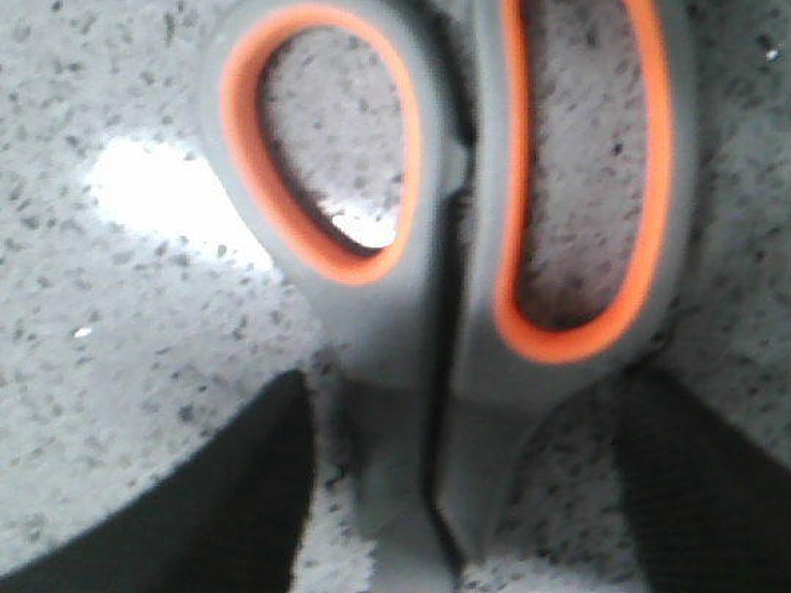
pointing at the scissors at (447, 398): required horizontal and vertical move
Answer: left by 0.5 cm and up by 0.1 cm
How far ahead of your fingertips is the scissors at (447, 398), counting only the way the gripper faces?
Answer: approx. 0.6 cm
